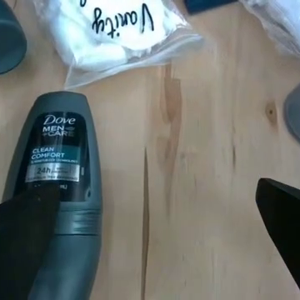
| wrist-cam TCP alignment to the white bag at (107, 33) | 2.9 centimetres left; 6.3 centimetres up |
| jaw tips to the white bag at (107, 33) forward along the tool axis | 7.5 centimetres |
